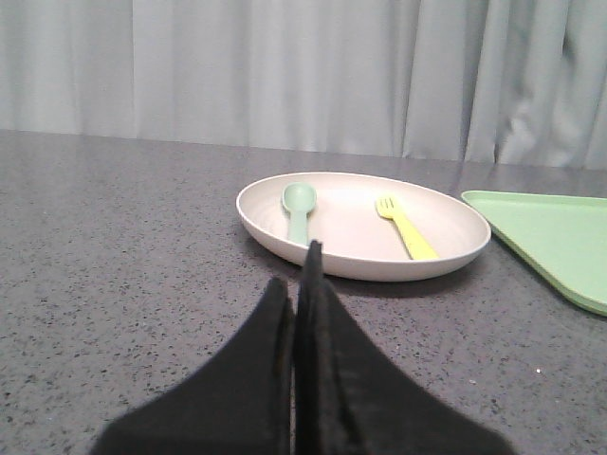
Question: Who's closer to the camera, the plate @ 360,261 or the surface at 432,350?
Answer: The surface at 432,350

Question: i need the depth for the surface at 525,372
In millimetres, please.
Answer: 269 mm

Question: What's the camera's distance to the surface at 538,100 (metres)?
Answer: 0.772 m

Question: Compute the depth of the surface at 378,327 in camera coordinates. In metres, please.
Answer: 0.300 m

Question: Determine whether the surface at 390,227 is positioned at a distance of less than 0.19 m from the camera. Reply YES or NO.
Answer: NO

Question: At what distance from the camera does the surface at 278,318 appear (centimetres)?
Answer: 9.9 cm

